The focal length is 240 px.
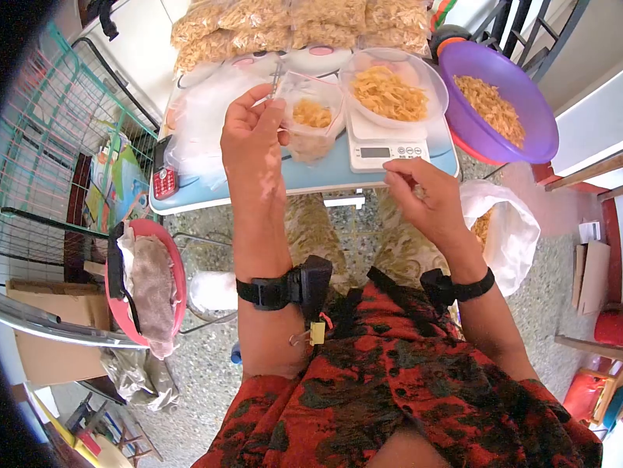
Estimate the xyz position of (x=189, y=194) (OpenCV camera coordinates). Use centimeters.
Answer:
(-21.5, -6.8, 37.5)

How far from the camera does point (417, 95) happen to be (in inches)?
12.95

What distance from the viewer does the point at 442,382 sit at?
18.4 centimetres

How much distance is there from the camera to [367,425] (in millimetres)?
149

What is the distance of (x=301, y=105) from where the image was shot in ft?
0.98

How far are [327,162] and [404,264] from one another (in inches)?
10.43

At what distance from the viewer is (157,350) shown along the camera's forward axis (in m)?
0.39

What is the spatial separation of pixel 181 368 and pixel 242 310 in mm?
978

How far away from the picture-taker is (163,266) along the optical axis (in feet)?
1.30

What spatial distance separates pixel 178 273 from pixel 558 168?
5.233 ft

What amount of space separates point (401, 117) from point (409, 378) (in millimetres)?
354

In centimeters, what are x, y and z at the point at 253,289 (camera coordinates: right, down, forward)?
(-6.1, 5.6, 23.7)

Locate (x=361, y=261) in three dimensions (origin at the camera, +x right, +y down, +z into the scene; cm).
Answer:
(18.1, 9.9, 85.6)

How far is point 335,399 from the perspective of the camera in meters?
0.18

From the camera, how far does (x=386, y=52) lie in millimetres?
410

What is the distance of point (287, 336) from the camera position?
0.26m

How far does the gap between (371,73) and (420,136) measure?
5.40 inches

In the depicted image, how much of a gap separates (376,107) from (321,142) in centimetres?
10.9

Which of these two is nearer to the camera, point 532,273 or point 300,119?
point 300,119
